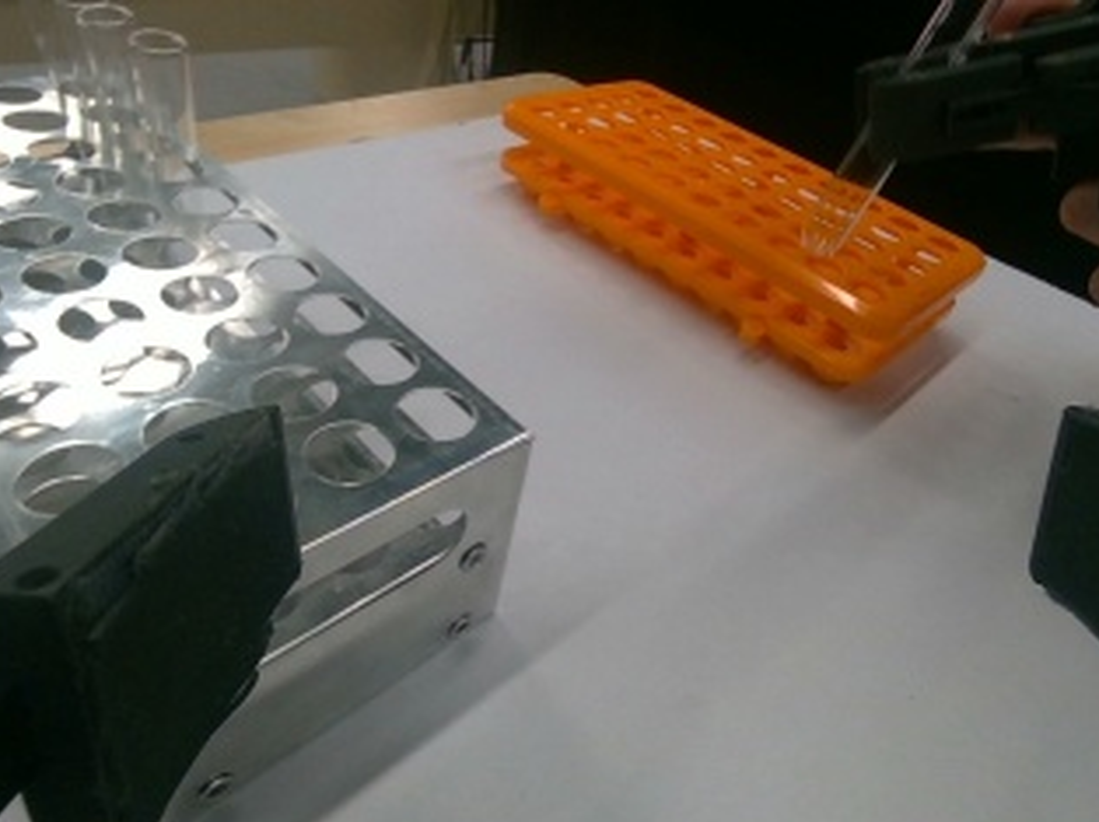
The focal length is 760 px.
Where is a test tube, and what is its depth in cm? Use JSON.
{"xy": [159, 47], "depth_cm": 22.8}
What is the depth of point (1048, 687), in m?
0.243
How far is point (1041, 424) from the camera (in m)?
0.359
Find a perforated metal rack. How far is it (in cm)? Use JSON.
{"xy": [103, 306], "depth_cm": 18.5}
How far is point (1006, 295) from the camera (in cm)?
46.2
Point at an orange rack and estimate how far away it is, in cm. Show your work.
Location: (694, 197)
Endpoints: (506, 115), (929, 327)
Size in the image = sqrt((929 - 506)**2 + (327 - 115)**2) = 473 px
Physical size ~ 24.0 cm
Depth = focal length * physical size / size in the image = 760 * 24.0 / 473 = 38.6 cm
